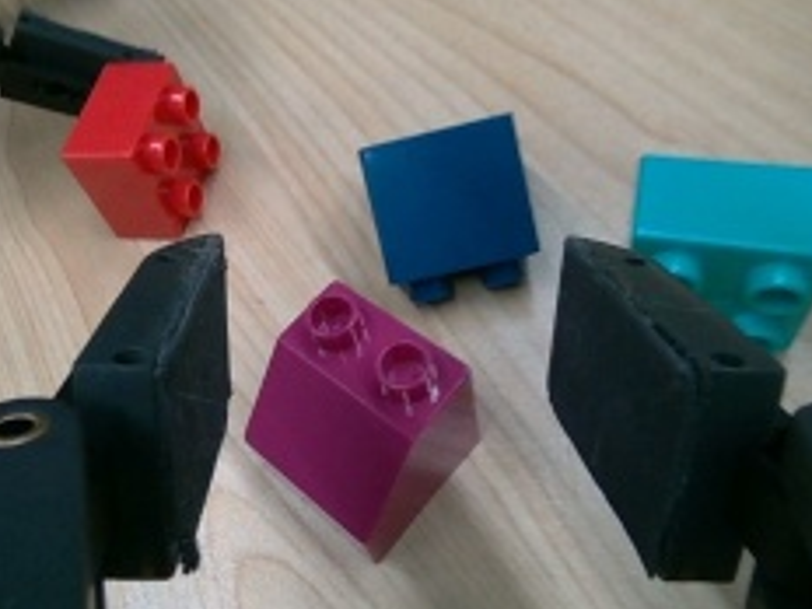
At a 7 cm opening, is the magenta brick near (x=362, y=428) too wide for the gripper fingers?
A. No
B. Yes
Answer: A.
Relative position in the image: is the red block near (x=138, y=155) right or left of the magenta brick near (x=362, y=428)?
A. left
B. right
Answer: A.
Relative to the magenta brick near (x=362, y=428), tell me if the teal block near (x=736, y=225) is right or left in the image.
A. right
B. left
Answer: A.
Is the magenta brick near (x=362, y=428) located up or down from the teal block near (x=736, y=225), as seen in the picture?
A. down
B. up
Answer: A.
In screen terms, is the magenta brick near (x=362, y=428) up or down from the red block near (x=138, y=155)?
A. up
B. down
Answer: B.
